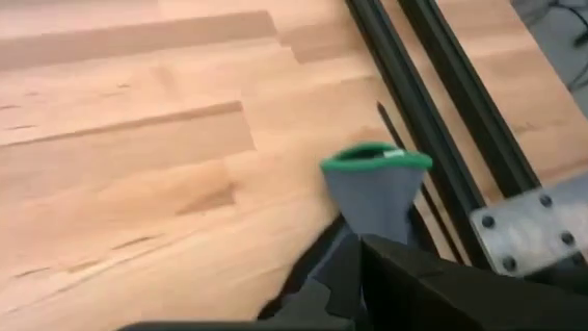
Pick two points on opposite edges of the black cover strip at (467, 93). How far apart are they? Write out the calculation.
Real size ~ 2.6 cm
Endpoints: (454, 102), (482, 85)
Size in pixels = sqrt((482 - 454)**2 + (102 - 85)**2) = 33 px
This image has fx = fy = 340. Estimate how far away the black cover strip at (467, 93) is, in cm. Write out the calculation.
Depth = focal length * real size / size in pixels = 340 * 2.6 / 33 = 26.8 cm
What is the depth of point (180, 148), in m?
0.236
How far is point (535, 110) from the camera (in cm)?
31.6
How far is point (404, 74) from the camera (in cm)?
28.0
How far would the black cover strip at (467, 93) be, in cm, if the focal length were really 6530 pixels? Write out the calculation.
Depth = focal length * real size / size in pixels = 6530 * 2.6 / 33 = 514.5 cm
